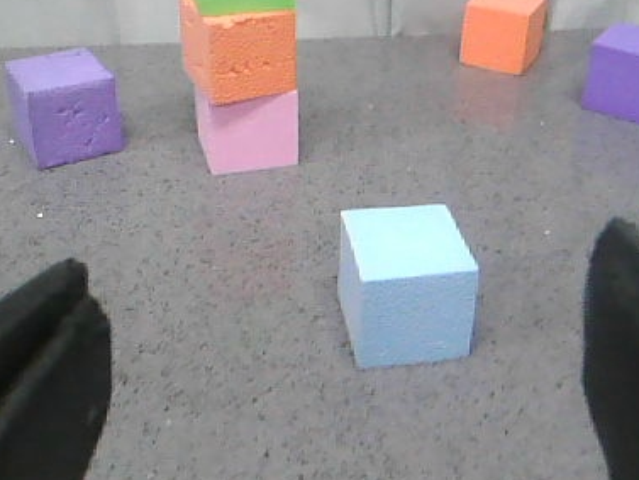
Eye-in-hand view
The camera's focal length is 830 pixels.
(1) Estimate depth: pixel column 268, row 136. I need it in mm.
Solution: Roughly 575 mm from the viewpoint.
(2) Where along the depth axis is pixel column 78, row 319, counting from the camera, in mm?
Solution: Estimated at 100 mm.
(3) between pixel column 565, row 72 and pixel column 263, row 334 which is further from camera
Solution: The farther one is pixel column 565, row 72.
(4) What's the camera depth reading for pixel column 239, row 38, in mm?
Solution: About 518 mm from the camera.
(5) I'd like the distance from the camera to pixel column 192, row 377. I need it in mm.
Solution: Depth: 430 mm.
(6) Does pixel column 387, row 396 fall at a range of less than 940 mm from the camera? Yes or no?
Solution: yes
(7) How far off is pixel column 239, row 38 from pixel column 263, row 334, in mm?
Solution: The distance is about 189 mm.
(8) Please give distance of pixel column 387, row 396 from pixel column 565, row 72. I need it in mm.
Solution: My estimate is 435 mm.
